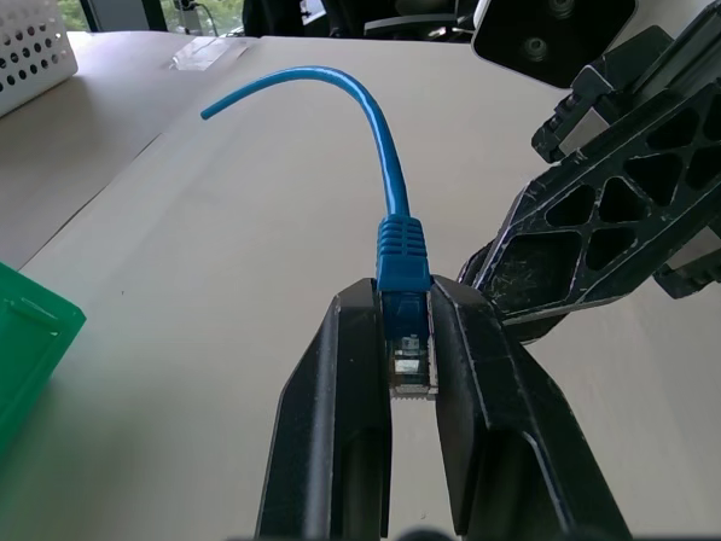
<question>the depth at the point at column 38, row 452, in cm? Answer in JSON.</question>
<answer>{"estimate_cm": 18.8}</answer>
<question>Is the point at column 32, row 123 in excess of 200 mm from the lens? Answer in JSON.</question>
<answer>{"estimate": true}</answer>
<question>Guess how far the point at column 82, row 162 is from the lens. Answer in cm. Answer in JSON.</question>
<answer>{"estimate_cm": 36.2}</answer>
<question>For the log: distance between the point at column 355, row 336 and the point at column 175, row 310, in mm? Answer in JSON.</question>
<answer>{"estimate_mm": 196}</answer>
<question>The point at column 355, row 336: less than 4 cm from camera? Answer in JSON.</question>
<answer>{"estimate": false}</answer>
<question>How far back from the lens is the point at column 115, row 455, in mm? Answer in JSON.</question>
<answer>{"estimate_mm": 187}</answer>
